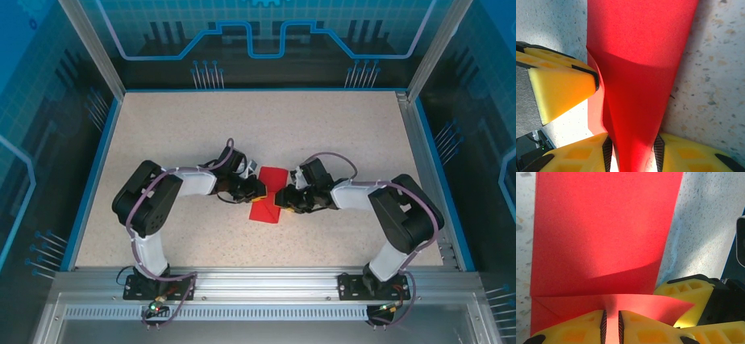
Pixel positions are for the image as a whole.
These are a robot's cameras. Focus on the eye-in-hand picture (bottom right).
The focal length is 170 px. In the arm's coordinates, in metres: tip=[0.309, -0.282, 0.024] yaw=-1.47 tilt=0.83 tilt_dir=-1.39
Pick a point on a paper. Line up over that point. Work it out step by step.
Paper: pixel (606, 220)
Where the gripper would land: (607, 314)
Offset right in the picture ~ 0.005 m
Offset up in the picture ~ 0.054 m
Picture right, in the arm's axes = (cos(yaw), sin(yaw)) = (cos(-1.47), sin(-1.47)) = (0.101, -0.995)
Picture up, in the arm's axes = (-sin(yaw), cos(yaw)) = (0.995, 0.101)
Move = offset right * picture right + offset up * picture up = 0.005 * (0.101, -0.995) + 0.054 * (0.995, 0.101) = (0.054, 0.000) m
Goal = tip + move = (0.309, -0.282) + (0.054, 0.000) = (0.363, -0.282) m
Length of the move = sqrt(0.054**2 + 0.000**2) = 0.054 m
Lined up before moving (within 0.02 m)? 0.054 >= 0.02, so no
